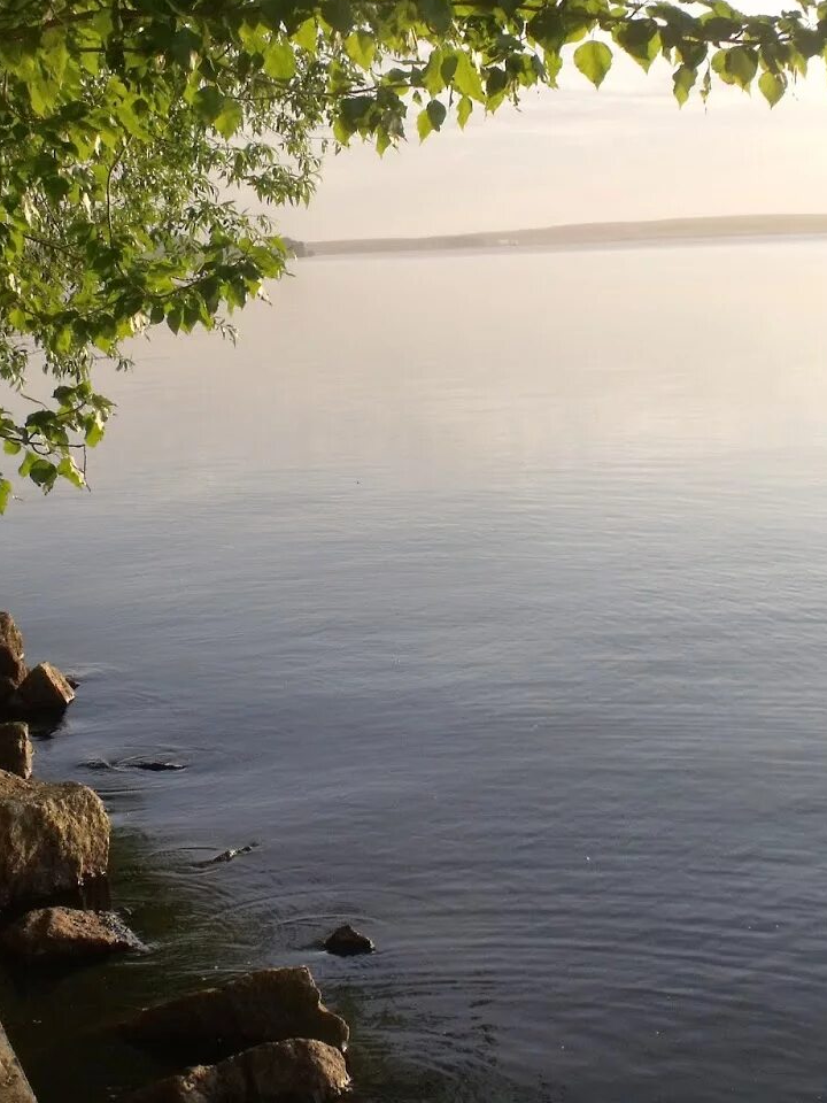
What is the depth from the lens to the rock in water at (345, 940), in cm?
930.9
